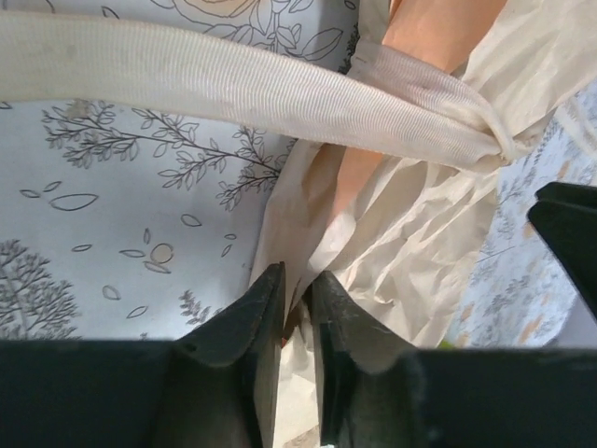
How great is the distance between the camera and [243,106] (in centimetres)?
11.6

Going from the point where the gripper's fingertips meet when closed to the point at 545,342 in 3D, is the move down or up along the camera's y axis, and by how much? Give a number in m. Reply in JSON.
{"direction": "down", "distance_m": 0.171}

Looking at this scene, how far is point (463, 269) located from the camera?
0.20 metres

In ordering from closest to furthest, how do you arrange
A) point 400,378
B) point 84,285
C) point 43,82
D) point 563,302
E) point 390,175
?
point 400,378, point 43,82, point 84,285, point 390,175, point 563,302

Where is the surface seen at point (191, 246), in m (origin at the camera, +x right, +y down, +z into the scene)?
(-0.037, 0.008, 0.138)

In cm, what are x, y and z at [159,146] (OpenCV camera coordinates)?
(-4.1, -2.3, 11.9)

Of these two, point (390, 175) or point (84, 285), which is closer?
point (84, 285)

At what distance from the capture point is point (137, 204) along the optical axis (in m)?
0.12

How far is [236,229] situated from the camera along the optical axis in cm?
14.8

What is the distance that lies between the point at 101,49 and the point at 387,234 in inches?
4.51

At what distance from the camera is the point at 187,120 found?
0.12m

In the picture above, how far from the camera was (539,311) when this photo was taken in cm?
52.6

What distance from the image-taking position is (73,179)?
10.7 centimetres

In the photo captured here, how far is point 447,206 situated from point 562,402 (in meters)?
0.15

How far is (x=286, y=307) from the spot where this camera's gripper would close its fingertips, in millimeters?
13

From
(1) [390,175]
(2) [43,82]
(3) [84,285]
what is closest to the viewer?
(2) [43,82]

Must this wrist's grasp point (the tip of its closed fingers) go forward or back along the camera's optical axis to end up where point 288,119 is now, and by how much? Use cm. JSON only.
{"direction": "back", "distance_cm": 2.8}

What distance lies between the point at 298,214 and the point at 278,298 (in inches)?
1.28

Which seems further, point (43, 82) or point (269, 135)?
point (269, 135)

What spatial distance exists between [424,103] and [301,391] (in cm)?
13.1

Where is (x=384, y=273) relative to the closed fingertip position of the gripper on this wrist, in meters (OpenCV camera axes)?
(0.038, 0.002, 0.031)

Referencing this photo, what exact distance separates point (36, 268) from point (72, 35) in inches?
2.39

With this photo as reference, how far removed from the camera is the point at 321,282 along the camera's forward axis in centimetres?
12.5

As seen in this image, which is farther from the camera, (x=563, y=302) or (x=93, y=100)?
(x=563, y=302)

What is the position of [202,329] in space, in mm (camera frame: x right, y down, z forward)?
(-21, 23, 88)

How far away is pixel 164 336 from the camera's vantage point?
0.470 feet
